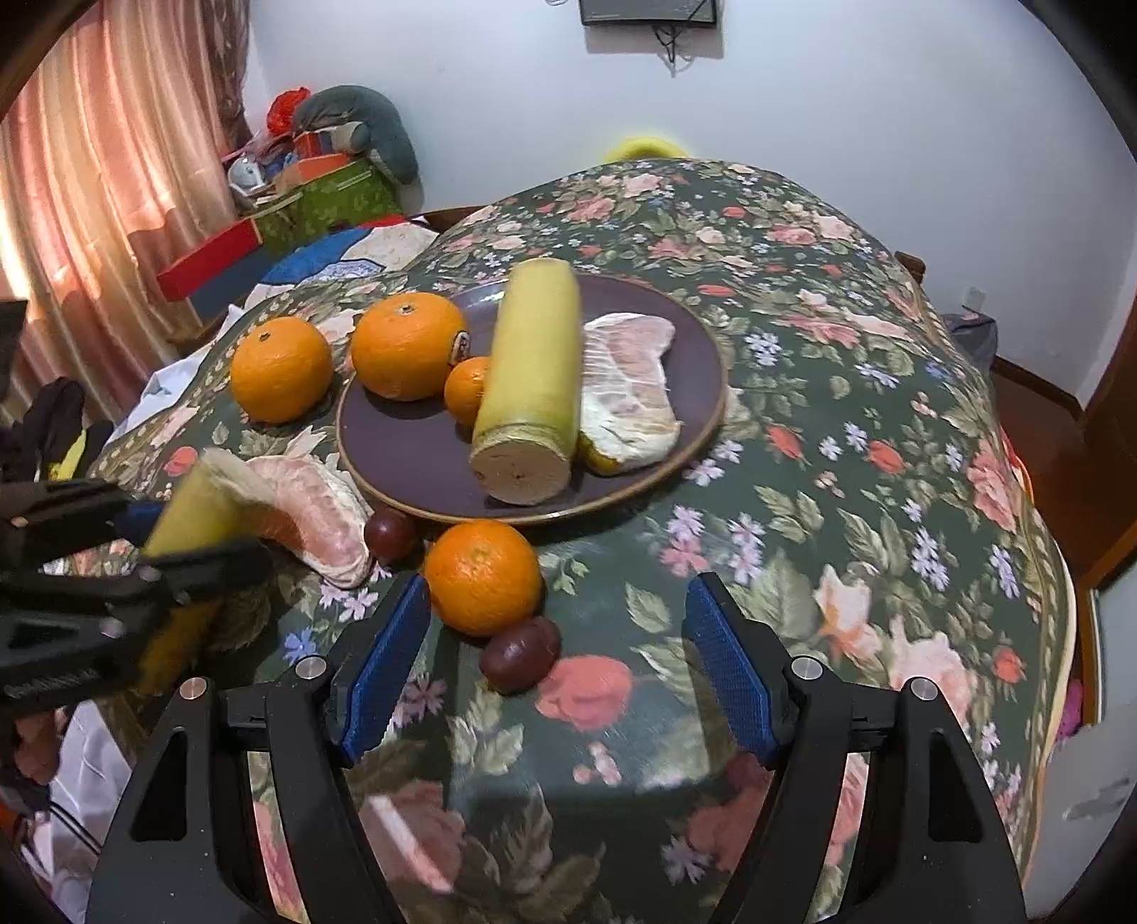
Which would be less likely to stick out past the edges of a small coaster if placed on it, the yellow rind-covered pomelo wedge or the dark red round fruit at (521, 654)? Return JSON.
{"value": "the dark red round fruit"}
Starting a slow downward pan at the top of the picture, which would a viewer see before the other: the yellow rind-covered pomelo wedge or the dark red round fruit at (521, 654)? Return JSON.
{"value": "the yellow rind-covered pomelo wedge"}
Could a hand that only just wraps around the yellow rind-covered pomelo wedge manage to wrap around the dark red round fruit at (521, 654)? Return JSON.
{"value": "yes"}
